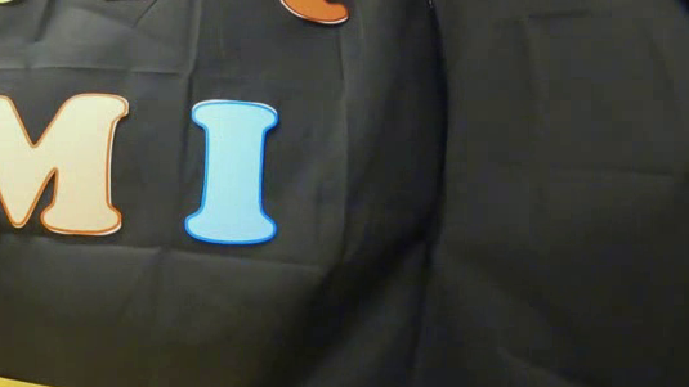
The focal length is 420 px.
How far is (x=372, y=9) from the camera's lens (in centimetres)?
90.8

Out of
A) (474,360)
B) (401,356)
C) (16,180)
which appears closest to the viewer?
(16,180)

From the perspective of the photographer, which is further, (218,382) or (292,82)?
(292,82)

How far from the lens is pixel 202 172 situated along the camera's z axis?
713 mm

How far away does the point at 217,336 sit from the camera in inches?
26.90

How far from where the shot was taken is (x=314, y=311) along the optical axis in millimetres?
756

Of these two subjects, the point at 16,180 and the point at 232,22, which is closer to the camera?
the point at 16,180

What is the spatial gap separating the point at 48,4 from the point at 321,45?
1.860ft

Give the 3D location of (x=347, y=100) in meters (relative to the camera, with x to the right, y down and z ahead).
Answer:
(0.018, -0.205, 0.835)

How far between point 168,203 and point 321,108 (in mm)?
357

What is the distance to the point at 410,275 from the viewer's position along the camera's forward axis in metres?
0.857

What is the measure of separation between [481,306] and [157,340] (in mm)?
599

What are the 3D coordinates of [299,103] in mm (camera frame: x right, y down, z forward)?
(-72, -193, 799)

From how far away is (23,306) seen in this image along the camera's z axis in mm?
563

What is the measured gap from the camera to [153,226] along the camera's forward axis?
66.8 cm

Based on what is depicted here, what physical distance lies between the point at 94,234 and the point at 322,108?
0.501 metres

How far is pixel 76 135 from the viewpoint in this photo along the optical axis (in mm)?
644

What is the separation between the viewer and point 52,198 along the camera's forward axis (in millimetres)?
612

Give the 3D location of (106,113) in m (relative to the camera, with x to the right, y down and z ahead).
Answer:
(-0.402, -0.183, 0.670)

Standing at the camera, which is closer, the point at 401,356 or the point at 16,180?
the point at 16,180

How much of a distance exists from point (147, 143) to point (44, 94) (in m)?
0.236

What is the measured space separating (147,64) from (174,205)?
31.4 centimetres

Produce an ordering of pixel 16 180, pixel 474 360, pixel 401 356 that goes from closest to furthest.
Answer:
pixel 16 180
pixel 474 360
pixel 401 356
